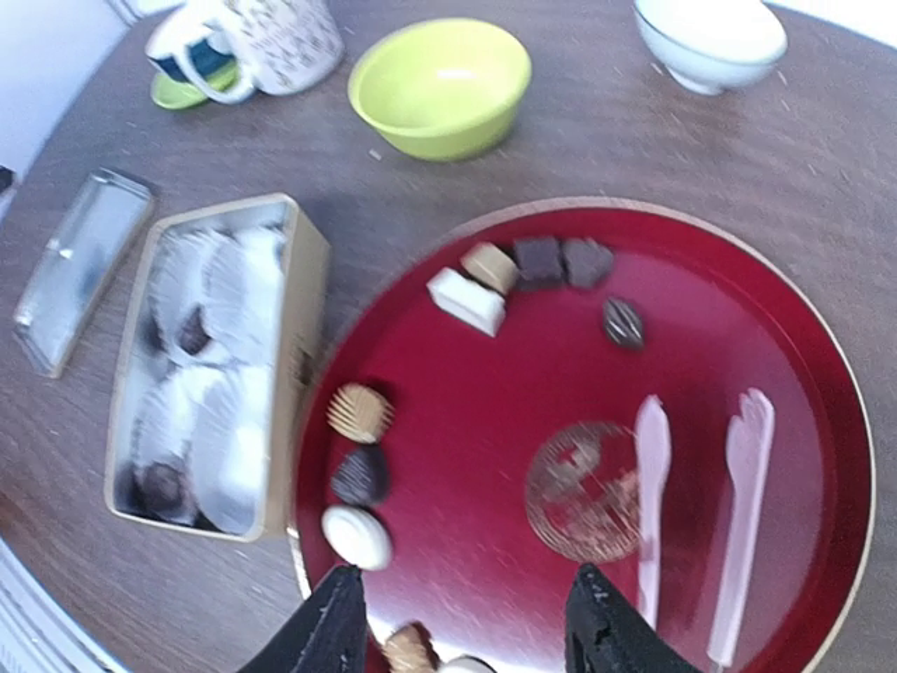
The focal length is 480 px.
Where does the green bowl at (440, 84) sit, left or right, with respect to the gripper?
left
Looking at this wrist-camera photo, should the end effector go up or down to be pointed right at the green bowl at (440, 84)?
up
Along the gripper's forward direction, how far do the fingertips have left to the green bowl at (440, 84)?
29.6 cm
